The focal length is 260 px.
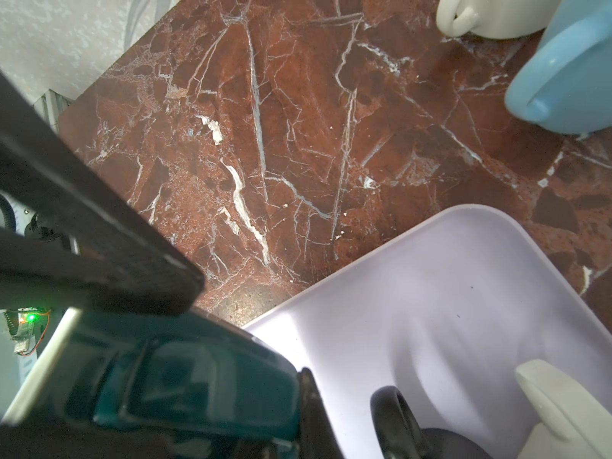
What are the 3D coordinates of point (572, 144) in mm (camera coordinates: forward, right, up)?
(205, 190, 58)

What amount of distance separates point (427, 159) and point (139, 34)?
494 millimetres

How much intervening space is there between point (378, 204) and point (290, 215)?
80 mm

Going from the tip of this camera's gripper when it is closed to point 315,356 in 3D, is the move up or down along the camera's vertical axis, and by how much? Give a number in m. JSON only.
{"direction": "down", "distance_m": 0.048}

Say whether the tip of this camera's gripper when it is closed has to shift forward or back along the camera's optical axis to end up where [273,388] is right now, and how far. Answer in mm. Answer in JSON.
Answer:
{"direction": "back", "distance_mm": 29}

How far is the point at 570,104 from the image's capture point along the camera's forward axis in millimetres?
175

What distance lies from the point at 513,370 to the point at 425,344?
5.2 cm

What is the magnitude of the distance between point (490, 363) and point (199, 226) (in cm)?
27.3

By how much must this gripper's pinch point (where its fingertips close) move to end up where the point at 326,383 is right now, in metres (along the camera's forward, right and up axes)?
(0.116, 0.025, -0.065)

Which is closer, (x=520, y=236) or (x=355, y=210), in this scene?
(x=520, y=236)

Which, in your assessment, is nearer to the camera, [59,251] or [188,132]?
[59,251]

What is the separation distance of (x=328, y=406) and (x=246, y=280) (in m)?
0.121

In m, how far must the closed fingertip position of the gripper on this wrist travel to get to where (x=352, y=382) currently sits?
0.135

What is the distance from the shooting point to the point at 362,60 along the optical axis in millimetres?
262

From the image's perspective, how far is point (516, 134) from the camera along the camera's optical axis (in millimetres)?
215

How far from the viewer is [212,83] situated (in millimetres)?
310

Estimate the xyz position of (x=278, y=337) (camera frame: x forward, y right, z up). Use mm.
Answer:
(226, -25, -89)

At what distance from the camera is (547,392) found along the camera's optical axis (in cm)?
13.8

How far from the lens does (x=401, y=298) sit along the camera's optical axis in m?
0.208

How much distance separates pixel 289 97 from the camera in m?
0.276

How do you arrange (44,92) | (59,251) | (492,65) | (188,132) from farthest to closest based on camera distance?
(44,92)
(188,132)
(492,65)
(59,251)

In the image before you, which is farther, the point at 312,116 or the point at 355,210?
the point at 312,116

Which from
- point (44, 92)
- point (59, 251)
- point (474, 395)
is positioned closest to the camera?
point (59, 251)

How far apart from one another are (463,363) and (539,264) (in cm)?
7.9

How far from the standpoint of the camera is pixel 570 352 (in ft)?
0.581

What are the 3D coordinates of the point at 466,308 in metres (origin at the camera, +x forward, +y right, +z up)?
(0.197, 0.114, -0.053)

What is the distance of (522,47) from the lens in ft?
0.743
